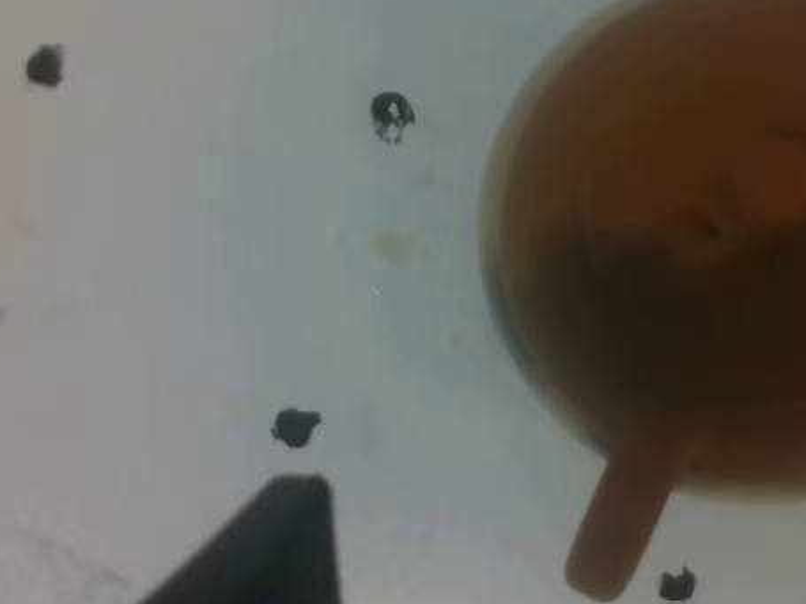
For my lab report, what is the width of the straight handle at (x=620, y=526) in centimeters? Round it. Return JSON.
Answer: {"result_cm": 1}
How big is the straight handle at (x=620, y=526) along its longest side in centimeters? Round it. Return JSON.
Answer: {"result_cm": 3}
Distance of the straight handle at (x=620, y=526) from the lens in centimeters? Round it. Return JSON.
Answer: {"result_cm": 17}
